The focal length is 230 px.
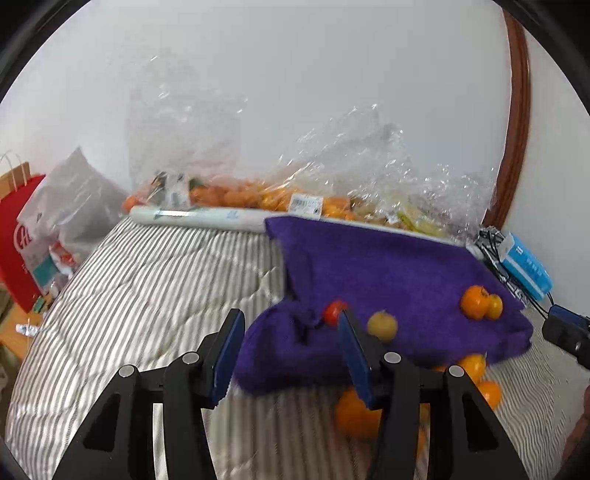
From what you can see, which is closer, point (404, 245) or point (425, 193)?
point (404, 245)

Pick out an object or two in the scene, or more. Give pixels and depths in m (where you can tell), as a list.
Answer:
- white roll [199, 217]: 0.304 m
- red paper bag [18, 236]

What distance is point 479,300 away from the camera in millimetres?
204

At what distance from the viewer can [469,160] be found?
1.431 ft

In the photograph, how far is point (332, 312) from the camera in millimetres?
190

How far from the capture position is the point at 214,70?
0.295m

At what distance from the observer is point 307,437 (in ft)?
0.377

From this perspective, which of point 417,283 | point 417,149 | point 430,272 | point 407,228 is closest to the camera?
point 417,283

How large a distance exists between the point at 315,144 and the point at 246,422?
40.7 cm

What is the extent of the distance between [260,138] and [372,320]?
0.367 meters

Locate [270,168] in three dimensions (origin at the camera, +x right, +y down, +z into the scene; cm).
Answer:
(-3.8, -16.1, 39.0)

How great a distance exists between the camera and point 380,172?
15.38 inches

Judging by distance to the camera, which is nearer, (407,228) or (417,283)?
(417,283)

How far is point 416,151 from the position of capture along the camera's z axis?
0.424 metres

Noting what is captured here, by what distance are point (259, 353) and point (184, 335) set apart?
3.10 inches

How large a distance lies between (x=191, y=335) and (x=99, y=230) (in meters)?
0.360

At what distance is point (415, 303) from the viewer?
0.236 m

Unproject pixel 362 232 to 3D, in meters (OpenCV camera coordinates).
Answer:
(0.100, -0.035, 0.309)
